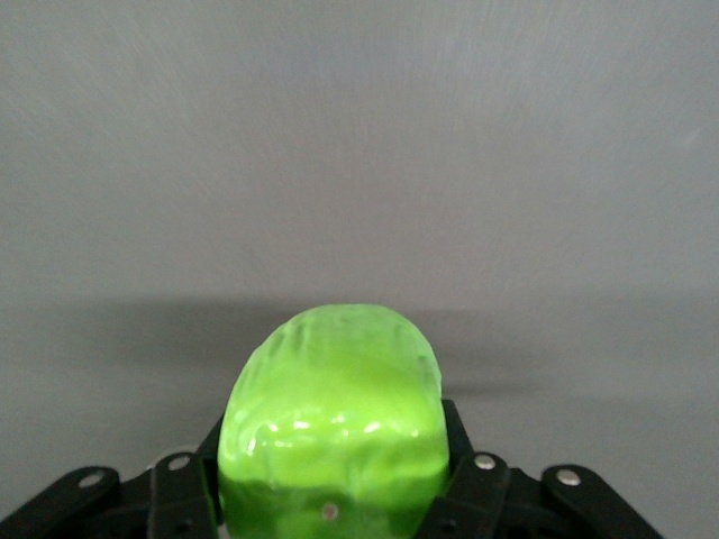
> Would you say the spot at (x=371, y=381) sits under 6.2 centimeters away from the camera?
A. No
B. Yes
A
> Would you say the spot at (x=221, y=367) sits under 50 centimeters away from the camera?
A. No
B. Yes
B
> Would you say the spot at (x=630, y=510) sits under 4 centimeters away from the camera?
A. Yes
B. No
B
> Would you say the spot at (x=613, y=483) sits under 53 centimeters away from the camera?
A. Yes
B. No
A
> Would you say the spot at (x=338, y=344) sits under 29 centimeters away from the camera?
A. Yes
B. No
A
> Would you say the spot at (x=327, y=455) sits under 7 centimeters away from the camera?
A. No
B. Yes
A
